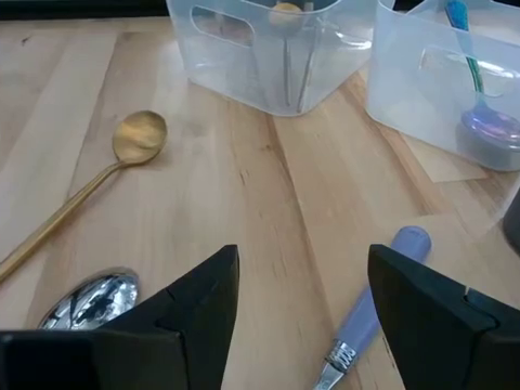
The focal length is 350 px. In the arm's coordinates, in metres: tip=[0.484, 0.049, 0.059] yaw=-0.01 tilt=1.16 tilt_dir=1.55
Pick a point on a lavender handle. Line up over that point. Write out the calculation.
Lavender handle: pixel (412, 244)
Where the gripper would land: (295, 346)
Offset right in the image ≈ 0.064 m
Offset up in the image ≈ 0.055 m
Image right, in the arm's axes = (cos(yaw), sin(yaw)) = (cos(-0.01), sin(-0.01)) = (1.000, -0.010)
Image up, in the arm's axes = (-sin(yaw), cos(yaw)) = (0.010, 1.000)
Move = offset right * image right + offset up * image up = 0.064 * (1.000, -0.010) + 0.055 * (0.010, 1.000) = (0.065, 0.054) m
Target = tip + move = (0.484, 0.049) + (0.065, 0.054) = (0.549, 0.103) m
Length of the move = sqrt(0.065^2 + 0.054^2) = 0.085 m
Lined up to begin with (within 0.02 m)? 0.085 >= 0.02, so no
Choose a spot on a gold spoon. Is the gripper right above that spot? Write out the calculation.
Gold spoon: pixel (140, 137)
Where the gripper would land: (295, 346)
Offset right in the image ≈ -0.098 m
Offset up in the image ≈ 0.124 m
Image right, in the arm's axes = (cos(yaw), sin(yaw)) = (cos(-0.01), sin(-0.01)) = (1.000, -0.010)
Image up, in the arm's axes = (-sin(yaw), cos(yaw)) = (0.010, 1.000)
Move = offset right * image right + offset up * image up = -0.098 * (1.000, -0.010) + 0.124 * (0.010, 1.000) = (-0.097, 0.125) m
Target = tip + move = (0.484, 0.049) + (-0.097, 0.125) = (0.387, 0.174) m
Length of the move = sqrt((-0.097)^2 + 0.125^2) = 0.158 m
Lined up (within 0.02 m)? 0.158 >= 0.02, so no
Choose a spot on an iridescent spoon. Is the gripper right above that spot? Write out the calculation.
Iridescent spoon: pixel (493, 126)
Where the gripper would land: (295, 346)
Offset right in the image ≈ 0.126 m
Offset up in the image ≈ 0.124 m
Image right, in the arm's axes = (cos(yaw), sin(yaw)) = (cos(-0.01), sin(-0.01)) = (1.000, -0.010)
Image up, in the arm's axes = (-sin(yaw), cos(yaw)) = (0.010, 1.000)
Move = offset right * image right + offset up * image up = 0.126 * (1.000, -0.010) + 0.124 * (0.010, 1.000) = (0.127, 0.123) m
Target = tip + move = (0.484, 0.049) + (0.127, 0.123) = (0.611, 0.172) m
Length of the move = sqrt(0.127^2 + 0.123^2) = 0.177 m
Lined up (within 0.02 m)? 0.177 >= 0.02, so no
